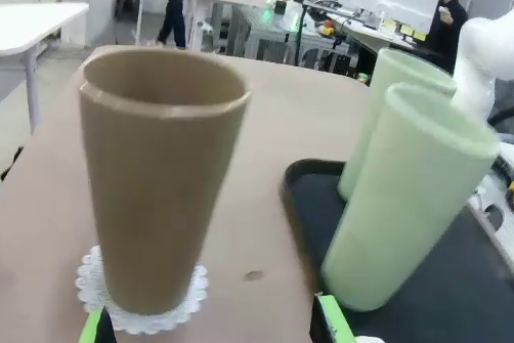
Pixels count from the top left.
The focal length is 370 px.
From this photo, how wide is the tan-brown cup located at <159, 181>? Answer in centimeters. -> roughly 7.0 cm
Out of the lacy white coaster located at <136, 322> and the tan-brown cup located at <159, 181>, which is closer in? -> the tan-brown cup
